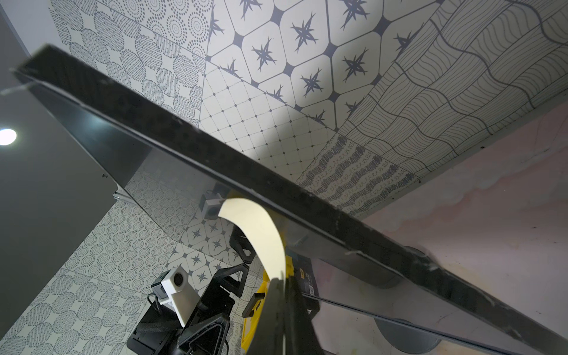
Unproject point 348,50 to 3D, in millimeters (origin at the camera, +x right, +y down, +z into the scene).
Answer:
(126, -214, 369)

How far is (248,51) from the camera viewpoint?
405 mm

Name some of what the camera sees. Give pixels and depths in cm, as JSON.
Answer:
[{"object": "sticky note", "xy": [261, 234], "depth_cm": 10.5}]

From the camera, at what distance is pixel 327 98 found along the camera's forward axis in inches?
17.44

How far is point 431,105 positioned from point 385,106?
0.087m

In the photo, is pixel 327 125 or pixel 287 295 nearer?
pixel 287 295

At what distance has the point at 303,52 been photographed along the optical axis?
38.7 centimetres

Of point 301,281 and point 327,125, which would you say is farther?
point 327,125

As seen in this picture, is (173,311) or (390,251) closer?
(390,251)

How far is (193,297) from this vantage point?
0.370 metres

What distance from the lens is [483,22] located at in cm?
30.7

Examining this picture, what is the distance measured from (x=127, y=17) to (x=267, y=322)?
57.1 centimetres

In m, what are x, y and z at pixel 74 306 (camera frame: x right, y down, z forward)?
(-0.760, 0.454, 0.729)

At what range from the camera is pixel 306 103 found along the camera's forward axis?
1.517 ft

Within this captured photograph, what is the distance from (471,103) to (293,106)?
356 millimetres

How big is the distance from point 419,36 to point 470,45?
0.084m

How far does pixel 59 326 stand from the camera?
0.691m

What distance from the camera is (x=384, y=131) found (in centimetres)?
47.1
